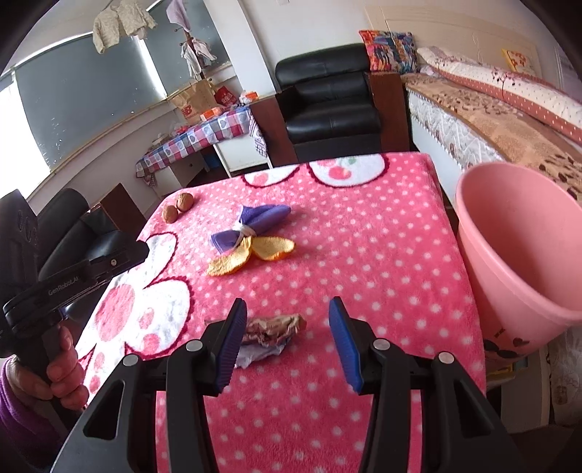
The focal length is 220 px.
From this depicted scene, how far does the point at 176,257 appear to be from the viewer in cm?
29.8

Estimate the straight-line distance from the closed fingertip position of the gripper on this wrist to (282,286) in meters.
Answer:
0.079

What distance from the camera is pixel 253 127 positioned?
1245 millimetres

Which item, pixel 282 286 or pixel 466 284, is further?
pixel 282 286

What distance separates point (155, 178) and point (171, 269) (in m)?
2.009

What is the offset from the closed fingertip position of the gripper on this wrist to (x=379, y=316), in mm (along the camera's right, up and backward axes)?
(67, -15, -25)

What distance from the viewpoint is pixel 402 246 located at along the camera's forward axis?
0.621ft

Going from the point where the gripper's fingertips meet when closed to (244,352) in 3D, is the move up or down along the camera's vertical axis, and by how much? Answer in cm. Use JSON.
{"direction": "down", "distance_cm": 4.1}

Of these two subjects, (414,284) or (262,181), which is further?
(262,181)

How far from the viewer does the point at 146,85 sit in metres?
1.553

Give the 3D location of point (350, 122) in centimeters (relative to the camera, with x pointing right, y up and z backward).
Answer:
(34.1, 70.0, -108.4)

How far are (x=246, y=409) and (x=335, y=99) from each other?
1706 millimetres

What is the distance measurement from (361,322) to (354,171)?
249 millimetres

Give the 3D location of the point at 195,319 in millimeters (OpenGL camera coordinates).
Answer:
(-96, -73, -209)

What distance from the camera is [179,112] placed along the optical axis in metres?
1.965

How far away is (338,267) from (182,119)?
2.446 meters

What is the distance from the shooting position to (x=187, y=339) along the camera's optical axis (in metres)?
0.192

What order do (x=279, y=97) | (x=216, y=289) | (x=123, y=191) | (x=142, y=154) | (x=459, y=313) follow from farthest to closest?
(x=142, y=154), (x=279, y=97), (x=123, y=191), (x=216, y=289), (x=459, y=313)

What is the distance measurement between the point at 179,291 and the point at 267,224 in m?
0.134

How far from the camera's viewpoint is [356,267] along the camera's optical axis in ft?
0.637

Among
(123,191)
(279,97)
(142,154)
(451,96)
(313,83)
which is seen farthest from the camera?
(142,154)

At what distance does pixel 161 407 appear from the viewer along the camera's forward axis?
14.6cm

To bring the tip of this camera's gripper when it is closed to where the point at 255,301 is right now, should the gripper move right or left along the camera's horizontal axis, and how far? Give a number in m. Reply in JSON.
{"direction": "left", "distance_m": 0.033}

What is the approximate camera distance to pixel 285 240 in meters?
0.228

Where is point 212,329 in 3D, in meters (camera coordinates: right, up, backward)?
(-0.034, -0.036, -0.091)

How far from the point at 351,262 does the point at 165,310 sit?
0.701 feet
